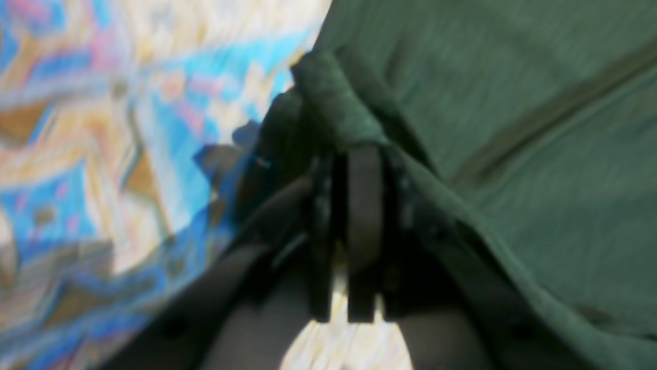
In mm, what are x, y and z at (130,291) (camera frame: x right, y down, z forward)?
(-78, 42, 169)

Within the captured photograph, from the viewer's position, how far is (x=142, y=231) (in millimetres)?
172

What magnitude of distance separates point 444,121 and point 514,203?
59 millimetres

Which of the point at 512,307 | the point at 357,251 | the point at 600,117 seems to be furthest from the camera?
the point at 600,117

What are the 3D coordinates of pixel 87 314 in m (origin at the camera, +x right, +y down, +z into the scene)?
(-0.092, 0.050, 0.164)

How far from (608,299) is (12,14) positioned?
321 mm

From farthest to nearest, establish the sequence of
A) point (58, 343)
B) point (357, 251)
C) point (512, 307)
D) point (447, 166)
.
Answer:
1. point (447, 166)
2. point (58, 343)
3. point (357, 251)
4. point (512, 307)

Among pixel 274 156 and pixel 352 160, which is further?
pixel 274 156

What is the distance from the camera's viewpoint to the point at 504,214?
21.7 cm

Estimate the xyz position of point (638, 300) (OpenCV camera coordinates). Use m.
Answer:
(0.188, 0.070, 0.235)

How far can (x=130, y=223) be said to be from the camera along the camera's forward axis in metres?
0.172

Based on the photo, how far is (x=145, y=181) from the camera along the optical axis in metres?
0.175

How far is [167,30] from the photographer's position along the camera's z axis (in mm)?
184

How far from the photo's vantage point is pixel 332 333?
185mm

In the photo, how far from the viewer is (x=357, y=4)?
208 mm

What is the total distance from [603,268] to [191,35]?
0.254m

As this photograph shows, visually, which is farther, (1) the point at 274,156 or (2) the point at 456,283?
(1) the point at 274,156

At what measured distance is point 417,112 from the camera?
21.2cm

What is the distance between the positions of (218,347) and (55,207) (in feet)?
0.446

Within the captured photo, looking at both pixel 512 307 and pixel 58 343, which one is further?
pixel 58 343

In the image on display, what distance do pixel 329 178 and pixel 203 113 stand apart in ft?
0.337

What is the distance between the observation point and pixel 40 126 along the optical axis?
168 mm

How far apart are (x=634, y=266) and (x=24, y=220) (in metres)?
0.313
